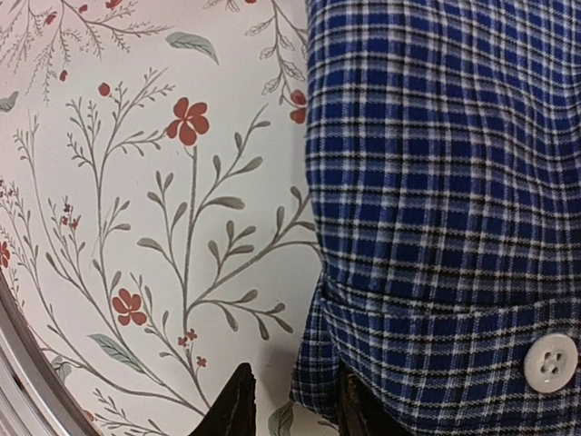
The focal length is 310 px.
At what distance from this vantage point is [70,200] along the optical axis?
0.371ft

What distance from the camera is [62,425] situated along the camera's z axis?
0.346ft

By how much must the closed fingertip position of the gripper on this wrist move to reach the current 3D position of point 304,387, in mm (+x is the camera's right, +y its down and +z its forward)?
(3, 6, 2)

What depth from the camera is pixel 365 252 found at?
8.2 cm

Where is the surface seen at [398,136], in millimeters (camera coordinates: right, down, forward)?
(29, -22, 80)

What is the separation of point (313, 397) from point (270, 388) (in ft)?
0.055

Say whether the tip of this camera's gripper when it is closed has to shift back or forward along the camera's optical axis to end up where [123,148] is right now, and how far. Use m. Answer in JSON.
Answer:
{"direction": "forward", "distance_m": 0.019}

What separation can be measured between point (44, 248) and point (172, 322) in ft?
0.251

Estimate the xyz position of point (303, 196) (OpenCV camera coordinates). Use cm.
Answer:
(0.4, -0.7, 10.6)

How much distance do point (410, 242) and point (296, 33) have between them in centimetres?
9.3

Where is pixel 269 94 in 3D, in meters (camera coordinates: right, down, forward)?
(-0.009, -0.046, 0.110)

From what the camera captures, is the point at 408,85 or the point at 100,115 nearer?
the point at 408,85

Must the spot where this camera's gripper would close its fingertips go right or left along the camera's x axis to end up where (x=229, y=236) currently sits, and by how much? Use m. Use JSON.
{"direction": "left", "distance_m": 0.023}

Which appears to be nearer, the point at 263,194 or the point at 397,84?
the point at 397,84

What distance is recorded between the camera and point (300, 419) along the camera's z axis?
0.328ft

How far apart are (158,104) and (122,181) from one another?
0.034 meters

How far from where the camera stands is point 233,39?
0.113 m

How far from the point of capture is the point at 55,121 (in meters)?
0.117

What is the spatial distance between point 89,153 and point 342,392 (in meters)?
0.136

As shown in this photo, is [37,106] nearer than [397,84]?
No

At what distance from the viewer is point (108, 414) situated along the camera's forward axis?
0.344ft

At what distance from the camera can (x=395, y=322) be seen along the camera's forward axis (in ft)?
0.239

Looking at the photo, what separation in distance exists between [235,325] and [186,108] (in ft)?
0.277

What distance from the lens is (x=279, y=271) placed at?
4.13 inches

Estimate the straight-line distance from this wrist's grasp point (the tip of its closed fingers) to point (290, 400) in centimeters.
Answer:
1.7
